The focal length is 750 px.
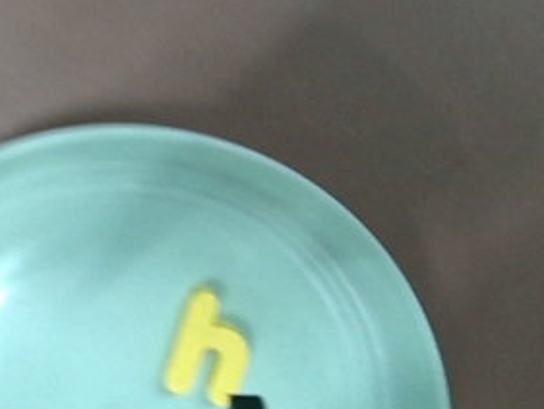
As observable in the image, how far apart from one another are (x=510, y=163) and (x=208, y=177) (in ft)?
0.34

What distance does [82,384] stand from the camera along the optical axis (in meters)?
0.24

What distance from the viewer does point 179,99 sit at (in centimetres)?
23.6

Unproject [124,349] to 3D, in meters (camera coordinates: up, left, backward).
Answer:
(-0.047, 0.048, -0.240)

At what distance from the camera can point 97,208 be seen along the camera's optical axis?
0.23 m

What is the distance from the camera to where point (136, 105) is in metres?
0.23

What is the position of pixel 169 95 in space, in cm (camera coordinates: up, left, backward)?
(3.4, 3.3, -23.5)

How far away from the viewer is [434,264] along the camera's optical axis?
262 mm

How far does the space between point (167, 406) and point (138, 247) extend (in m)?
0.05

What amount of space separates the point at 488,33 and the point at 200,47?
0.09m

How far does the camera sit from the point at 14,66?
223 mm

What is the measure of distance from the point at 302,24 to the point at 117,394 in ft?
0.44

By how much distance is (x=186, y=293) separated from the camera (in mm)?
241

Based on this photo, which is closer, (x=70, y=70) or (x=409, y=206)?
(x=70, y=70)

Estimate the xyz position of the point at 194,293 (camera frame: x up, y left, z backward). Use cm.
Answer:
(-2.8, 2.5, -23.8)

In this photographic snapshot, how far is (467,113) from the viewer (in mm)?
256

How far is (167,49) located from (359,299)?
9.8 cm

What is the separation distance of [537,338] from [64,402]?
0.525 feet

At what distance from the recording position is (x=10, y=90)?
0.22m
